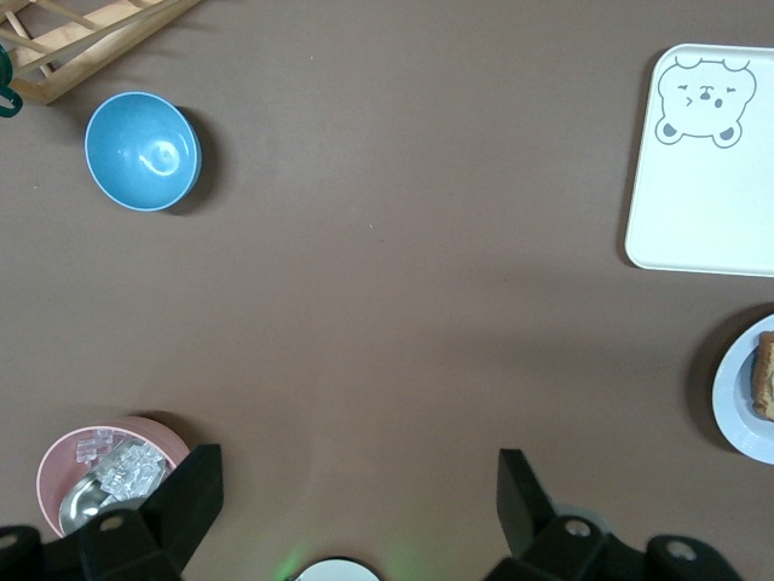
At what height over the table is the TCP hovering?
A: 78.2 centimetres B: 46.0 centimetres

B: 46.0 centimetres

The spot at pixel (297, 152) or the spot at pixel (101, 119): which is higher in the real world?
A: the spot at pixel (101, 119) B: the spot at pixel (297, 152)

A: the spot at pixel (101, 119)

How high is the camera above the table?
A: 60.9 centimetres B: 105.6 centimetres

A: 60.9 centimetres

